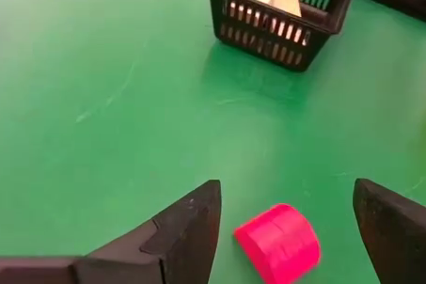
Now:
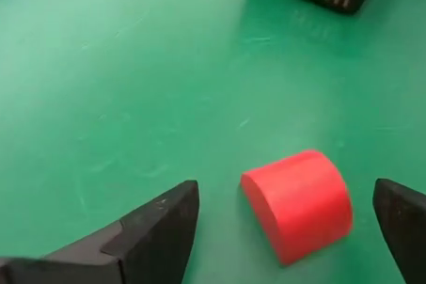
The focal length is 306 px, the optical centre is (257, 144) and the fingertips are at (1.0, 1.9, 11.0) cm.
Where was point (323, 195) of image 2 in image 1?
[298, 239]
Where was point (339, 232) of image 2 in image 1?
[311, 267]
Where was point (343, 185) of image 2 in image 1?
[312, 230]
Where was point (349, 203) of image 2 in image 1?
[317, 244]
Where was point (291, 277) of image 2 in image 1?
out of view
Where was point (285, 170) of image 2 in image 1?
[269, 221]
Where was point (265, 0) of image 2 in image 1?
[228, 60]
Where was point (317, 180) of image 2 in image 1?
[293, 227]
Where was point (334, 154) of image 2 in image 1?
[299, 205]
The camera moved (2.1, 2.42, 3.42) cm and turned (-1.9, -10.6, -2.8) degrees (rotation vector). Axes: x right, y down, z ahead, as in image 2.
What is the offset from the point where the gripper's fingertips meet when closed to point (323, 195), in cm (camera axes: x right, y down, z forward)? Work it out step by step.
In image 1: (298, 239)
Lens distortion: small
Corrected for the turn = (298, 239) rotated by (1.9, 10.6, 2.8) degrees = (352, 235)
Disparity in y = 235 - 195 = 40 px
Pixels from centre = 235 - 144 = 91 px
Depth = (focal length · move down - pixels from centre · move ahead) / disparity = (306 · 2.42 - 91 · 3.42) / 40 = (740.52 - 311.22) / 40 = 429.3 / 40 = 10.7 cm
Right of the camera = (x - centre x) · depth / focal length = (323 - 257) · 10.7 / 306 = 2.3 cm
Down from the camera = (y - centre y) · depth / focal length = (195 - 144) · 10.7 / 306 = 1.8 cm
Offset = (right, down, depth) - fingertips = (2.3, 1.8, 10.7) - (1.0, 1.9, 11.0) = (1.3, -0.1, -0.3) cm
Would the fingertips close on that exact spot? yes
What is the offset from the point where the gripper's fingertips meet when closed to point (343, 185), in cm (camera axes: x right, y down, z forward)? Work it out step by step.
In image 1: (312, 230)
Lens distortion: small
Corrected for the turn = (312, 230) rotated by (1.9, 10.6, 2.8) degrees = (368, 227)
Disparity in y = 227 - 185 = 42 px
Pixels from centre = 227 - 144 = 83 px
Depth = (focal length · move down - pixels from centre · move ahead) / disparity = (306 · 2.42 - 83 · 3.42) / 42 = (740.52 - 283.86) / 42 = 456.66 / 42 = 10.9 cm
Right of the camera = (x - centre x) · depth / focal length = (343 - 257) · 10.9 / 306 = 3.1 cm
Down from the camera = (y - centre y) · depth / focal length = (185 - 144) · 10.9 / 306 = 1.5 cm
Offset = (right, down, depth) - fingertips = (3.1, 1.5, 10.9) - (1.0, 1.9, 11.0) = (2.1, -0.4, -0.1) cm
Would the fingertips close on that exact spot? maybe
